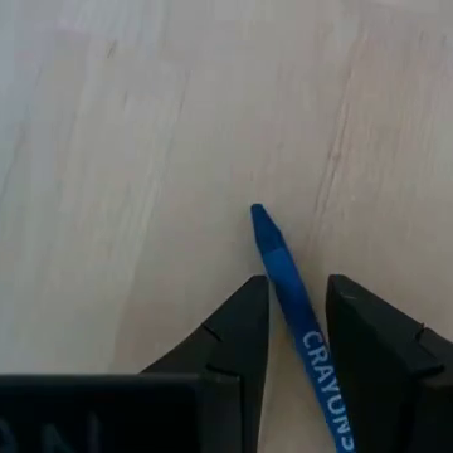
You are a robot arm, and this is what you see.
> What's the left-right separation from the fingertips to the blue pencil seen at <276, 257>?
0.006 metres to the left.
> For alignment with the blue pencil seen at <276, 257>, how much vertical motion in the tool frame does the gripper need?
0.011 metres up.
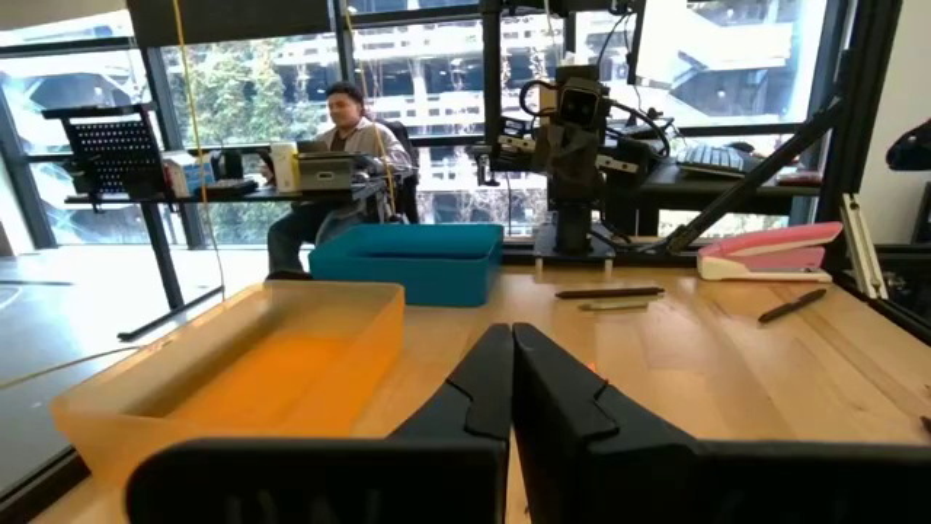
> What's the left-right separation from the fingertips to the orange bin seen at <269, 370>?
0.218 metres to the left.
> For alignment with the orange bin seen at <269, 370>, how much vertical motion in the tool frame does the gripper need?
0.211 metres down.
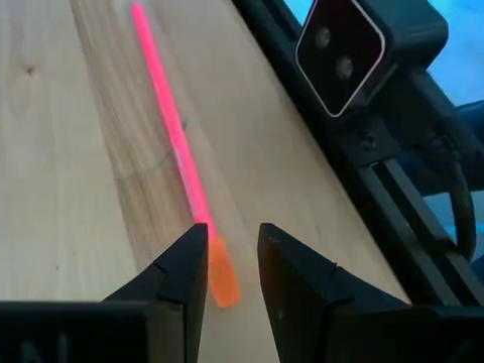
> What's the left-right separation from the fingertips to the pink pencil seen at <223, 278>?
0.003 metres to the left.
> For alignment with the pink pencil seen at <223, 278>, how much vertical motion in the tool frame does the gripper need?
0.020 metres down.
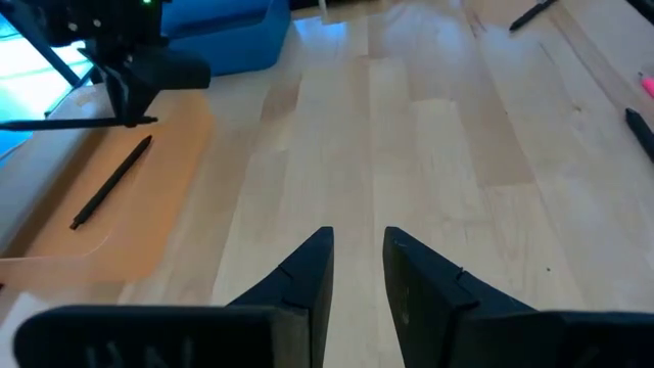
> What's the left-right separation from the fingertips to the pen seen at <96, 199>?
0.281 metres to the left.
